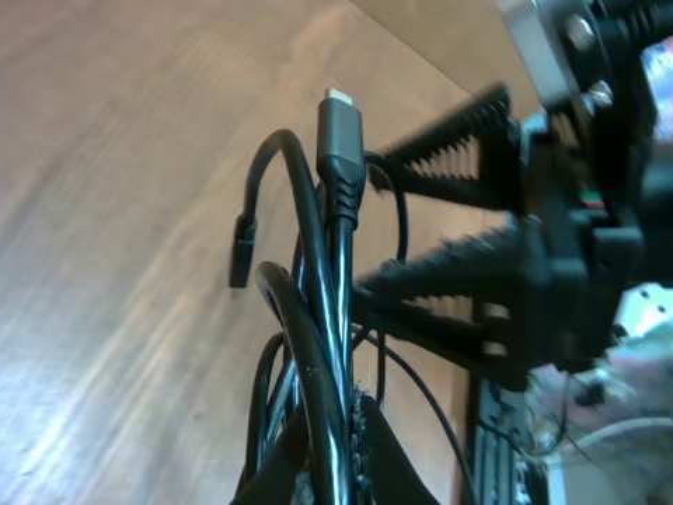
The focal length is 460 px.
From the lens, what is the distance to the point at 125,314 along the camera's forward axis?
0.373m

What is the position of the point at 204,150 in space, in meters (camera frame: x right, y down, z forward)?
(-0.142, -0.109, 0.491)

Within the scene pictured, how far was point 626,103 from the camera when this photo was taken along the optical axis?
140mm

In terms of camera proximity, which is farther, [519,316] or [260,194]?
[260,194]

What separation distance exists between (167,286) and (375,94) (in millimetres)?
466

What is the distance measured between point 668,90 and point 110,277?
0.943 m

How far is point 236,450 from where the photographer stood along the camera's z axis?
0.368 metres

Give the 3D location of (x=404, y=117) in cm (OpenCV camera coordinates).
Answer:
(10.9, -21.6, 72.7)

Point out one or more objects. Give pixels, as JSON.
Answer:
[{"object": "grey plug", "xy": [344, 133]}]

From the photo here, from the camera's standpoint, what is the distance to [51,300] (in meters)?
0.350

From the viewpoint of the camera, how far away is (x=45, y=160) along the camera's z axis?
39.8cm

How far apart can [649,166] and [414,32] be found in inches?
30.29

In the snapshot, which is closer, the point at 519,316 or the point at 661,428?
the point at 519,316

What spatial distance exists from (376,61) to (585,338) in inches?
27.65

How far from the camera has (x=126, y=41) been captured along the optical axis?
0.508 meters

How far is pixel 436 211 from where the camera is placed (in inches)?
25.75

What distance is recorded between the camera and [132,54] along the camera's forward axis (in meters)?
0.503

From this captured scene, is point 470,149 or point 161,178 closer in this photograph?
point 470,149
